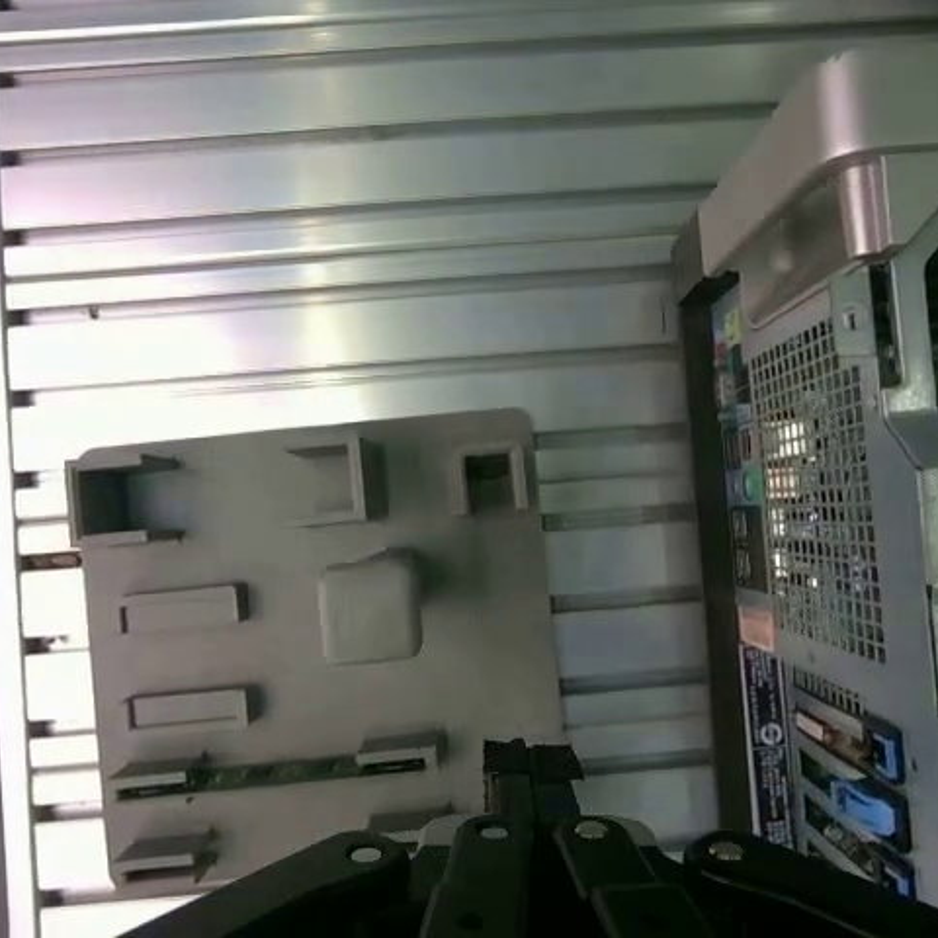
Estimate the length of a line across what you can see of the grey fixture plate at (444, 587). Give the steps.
Actual span: about 21.8 cm
Edges: (91, 673), (554, 627)
Span in the image = sqrt((554 - 91)^2 + (673 - 627)^2) = 465 px
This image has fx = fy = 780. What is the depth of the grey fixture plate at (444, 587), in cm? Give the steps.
Distance = focal length * actual span / span in the image = 780 * 21.8 / 465 = 36.6 cm
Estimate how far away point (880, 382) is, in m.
0.23
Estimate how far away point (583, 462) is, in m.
0.38
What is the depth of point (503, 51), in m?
0.38
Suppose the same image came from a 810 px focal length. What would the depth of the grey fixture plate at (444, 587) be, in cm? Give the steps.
Distance = focal length * actual span / span in the image = 810 * 21.8 / 465 = 38.0 cm
